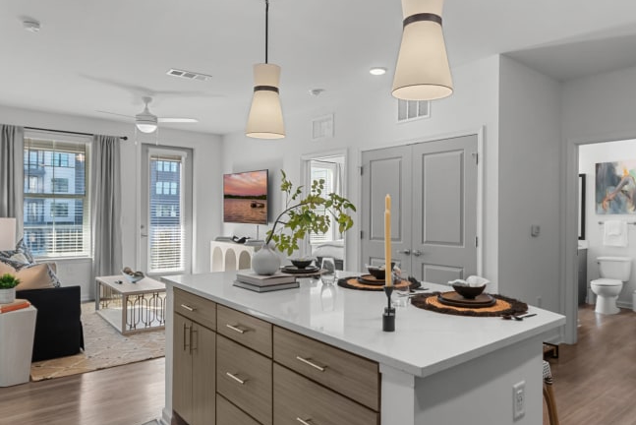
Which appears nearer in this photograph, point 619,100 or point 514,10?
point 514,10

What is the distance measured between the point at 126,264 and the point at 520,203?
5655 millimetres

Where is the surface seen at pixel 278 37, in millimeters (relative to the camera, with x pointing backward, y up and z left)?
(-3567, 1302, 287)

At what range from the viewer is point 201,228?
7883 millimetres

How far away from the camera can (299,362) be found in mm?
1689

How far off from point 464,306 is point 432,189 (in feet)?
8.55

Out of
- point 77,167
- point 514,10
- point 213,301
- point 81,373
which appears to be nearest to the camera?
point 213,301

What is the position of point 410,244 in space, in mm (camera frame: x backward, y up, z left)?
(-4490, -305, -889)

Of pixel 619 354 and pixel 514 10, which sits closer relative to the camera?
pixel 514 10

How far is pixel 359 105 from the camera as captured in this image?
16.7 feet

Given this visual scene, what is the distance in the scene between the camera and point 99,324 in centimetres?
529

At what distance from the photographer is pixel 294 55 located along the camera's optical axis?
3963 millimetres

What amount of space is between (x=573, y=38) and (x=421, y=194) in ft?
5.73

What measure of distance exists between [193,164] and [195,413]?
19.0 feet

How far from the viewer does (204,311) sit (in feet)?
7.82

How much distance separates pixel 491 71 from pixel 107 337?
14.1 feet

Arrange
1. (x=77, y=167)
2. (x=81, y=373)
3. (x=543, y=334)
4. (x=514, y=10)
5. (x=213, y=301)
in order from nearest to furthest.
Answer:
(x=543, y=334)
(x=213, y=301)
(x=514, y=10)
(x=81, y=373)
(x=77, y=167)

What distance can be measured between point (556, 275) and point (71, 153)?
6343 millimetres

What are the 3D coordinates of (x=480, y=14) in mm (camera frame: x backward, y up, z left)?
(-3054, 1294, -1064)

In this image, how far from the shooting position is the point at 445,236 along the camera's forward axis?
13.8ft

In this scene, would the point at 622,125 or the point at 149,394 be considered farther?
the point at 622,125

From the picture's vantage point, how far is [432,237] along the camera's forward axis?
4.31 meters

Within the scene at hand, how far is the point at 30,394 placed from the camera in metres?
3.36
